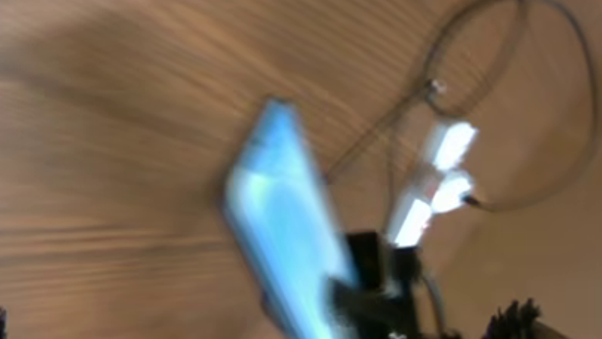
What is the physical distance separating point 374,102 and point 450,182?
18.0 centimetres

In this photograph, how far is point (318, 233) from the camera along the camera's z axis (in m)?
0.231

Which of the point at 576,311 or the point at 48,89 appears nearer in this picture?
the point at 48,89

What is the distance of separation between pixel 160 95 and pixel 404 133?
1.112 ft

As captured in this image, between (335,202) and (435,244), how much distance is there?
38.3cm

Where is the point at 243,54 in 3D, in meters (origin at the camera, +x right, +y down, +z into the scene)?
(-0.043, -0.084, 0.349)

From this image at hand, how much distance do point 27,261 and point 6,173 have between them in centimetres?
7.6

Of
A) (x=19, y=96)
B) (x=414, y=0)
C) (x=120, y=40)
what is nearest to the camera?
(x=19, y=96)

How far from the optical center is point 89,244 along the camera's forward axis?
34.4cm

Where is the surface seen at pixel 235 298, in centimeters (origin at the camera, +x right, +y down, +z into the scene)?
(-7.3, 14.2, 52.6)

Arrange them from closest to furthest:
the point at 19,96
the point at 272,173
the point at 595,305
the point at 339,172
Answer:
the point at 272,173, the point at 19,96, the point at 339,172, the point at 595,305

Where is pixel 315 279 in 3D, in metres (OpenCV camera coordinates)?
(0.006, 0.050, 0.222)

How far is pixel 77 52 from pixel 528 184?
87.1 cm

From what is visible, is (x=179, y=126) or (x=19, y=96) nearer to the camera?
(x=19, y=96)

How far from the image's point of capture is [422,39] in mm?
499

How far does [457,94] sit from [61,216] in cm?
48.3

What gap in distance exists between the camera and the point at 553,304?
0.871 meters

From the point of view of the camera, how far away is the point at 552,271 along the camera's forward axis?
0.883 m

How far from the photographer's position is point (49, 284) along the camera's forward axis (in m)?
0.338

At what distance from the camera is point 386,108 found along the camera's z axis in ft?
1.721

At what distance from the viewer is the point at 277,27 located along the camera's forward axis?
0.358 metres

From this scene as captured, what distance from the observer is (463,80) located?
1.992ft

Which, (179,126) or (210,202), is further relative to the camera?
(210,202)
